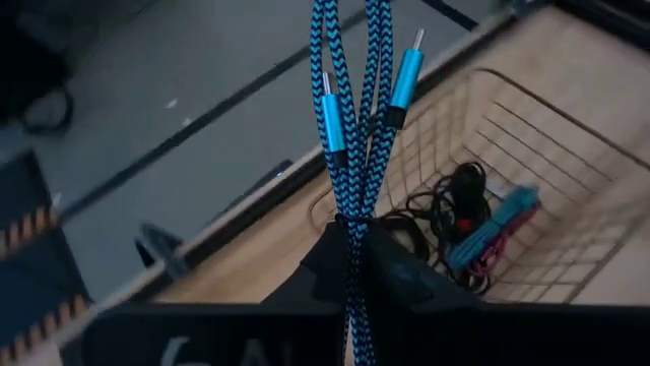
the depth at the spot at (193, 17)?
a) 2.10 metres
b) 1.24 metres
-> a)
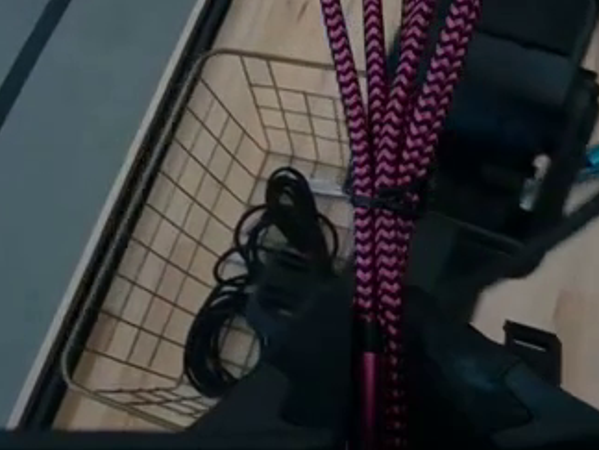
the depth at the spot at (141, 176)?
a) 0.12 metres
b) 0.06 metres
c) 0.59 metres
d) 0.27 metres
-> c)
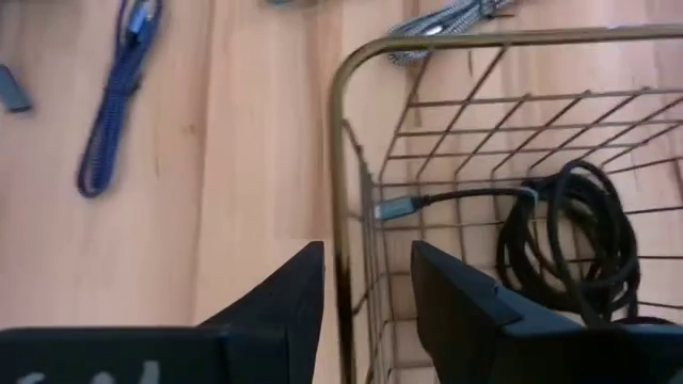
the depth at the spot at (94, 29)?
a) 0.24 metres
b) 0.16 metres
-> a)
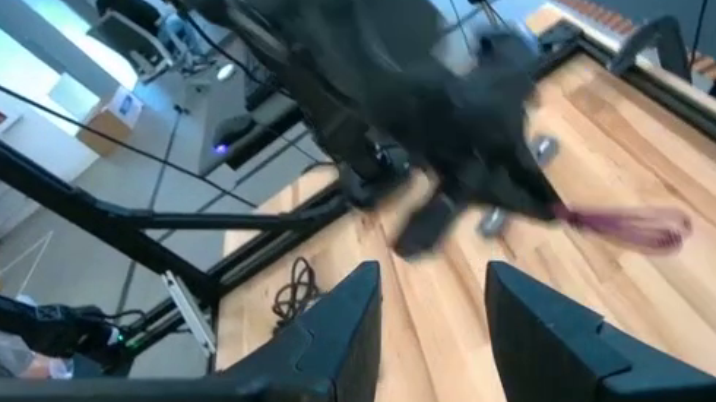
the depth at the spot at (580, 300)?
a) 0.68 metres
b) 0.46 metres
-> b)
